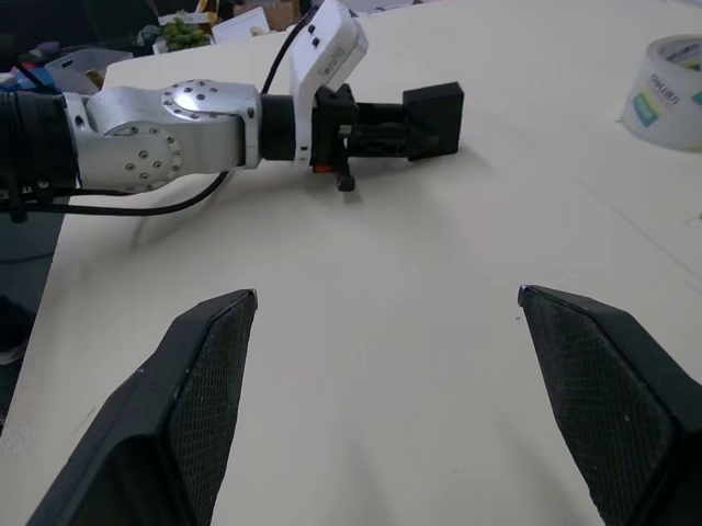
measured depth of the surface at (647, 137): 35.8 cm
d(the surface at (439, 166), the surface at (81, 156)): 25.8 cm
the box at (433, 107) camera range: 33.0 cm
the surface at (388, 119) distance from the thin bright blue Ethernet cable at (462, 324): not found
